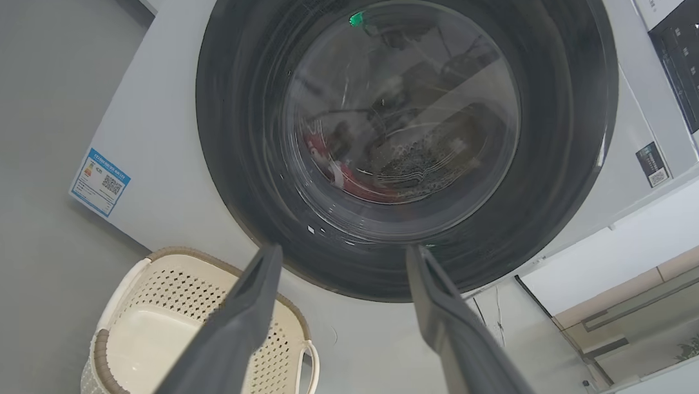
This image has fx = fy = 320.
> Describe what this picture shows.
A robot gripper points toward the round, dark-rimmed door of a white washing machine with laundry inside, and a cream basket sits nearby.
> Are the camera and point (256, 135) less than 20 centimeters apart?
no
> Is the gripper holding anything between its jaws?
No, there is nothing between its jaws.
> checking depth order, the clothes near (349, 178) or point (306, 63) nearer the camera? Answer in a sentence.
When the clothes near (349, 178) and point (306, 63) are compared by distance to the camera, the closer is point (306, 63).
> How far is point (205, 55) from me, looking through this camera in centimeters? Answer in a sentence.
The image puts point (205, 55) at a depth of 34.2 centimeters.
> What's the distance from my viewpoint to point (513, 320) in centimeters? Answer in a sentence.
The camera is separated from point (513, 320) by 211.4 centimeters.
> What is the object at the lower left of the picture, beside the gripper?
A cream plastic laundry basket
